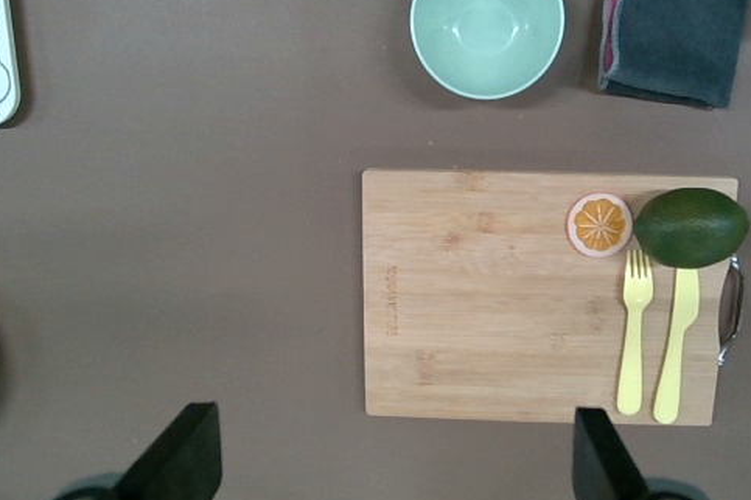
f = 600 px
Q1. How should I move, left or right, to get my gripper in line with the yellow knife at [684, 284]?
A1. Right

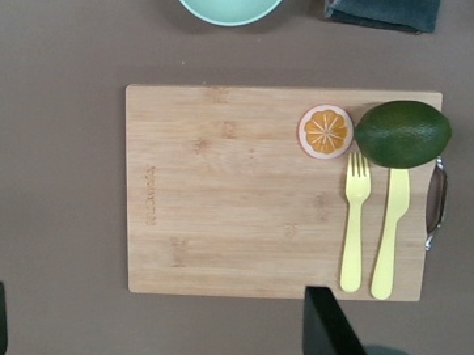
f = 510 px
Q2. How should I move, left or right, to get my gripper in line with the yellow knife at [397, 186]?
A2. Right

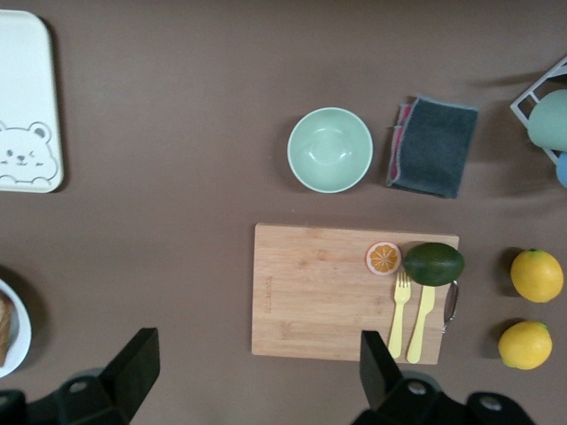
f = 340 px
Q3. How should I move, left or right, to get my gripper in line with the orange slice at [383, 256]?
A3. Right

